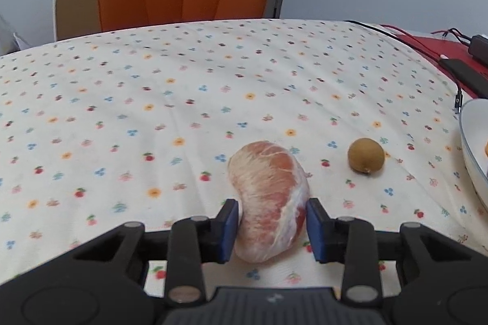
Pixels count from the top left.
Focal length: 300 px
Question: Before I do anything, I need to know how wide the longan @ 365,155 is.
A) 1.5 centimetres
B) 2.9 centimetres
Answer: B) 2.9 centimetres

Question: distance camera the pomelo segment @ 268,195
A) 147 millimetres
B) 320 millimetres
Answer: A) 147 millimetres

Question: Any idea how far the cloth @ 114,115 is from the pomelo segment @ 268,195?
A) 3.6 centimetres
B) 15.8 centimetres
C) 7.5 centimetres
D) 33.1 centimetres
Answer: B) 15.8 centimetres

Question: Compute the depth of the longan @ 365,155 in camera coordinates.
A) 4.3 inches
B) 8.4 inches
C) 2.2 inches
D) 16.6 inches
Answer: B) 8.4 inches

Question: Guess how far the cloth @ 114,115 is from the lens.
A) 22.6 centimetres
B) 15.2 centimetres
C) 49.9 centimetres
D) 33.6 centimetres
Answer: A) 22.6 centimetres

